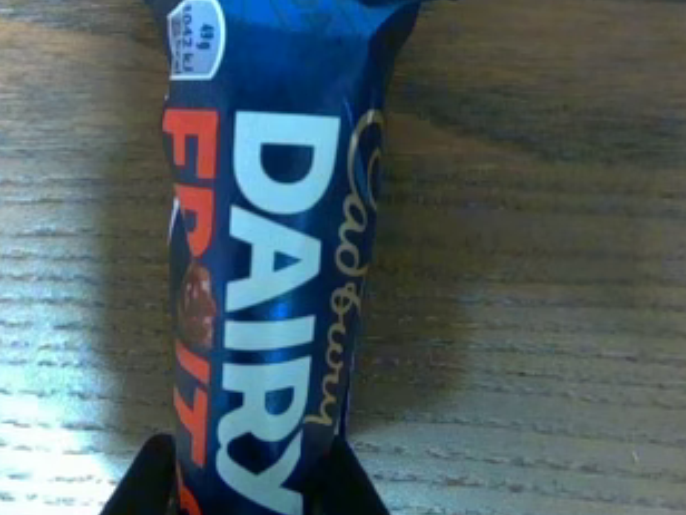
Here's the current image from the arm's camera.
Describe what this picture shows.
A Cadbury Dairy bar in a blue wrapper lies on a wood-grain surface, with dark gripper tips on either side of it at the bottom of the picture.
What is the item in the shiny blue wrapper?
A Cadbury chocolate bar
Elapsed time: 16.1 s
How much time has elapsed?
16.1 s
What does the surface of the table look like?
It has a brown wood grain with dark, broken lines running across it.
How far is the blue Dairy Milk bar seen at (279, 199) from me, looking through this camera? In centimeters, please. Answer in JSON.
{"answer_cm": 6.5}
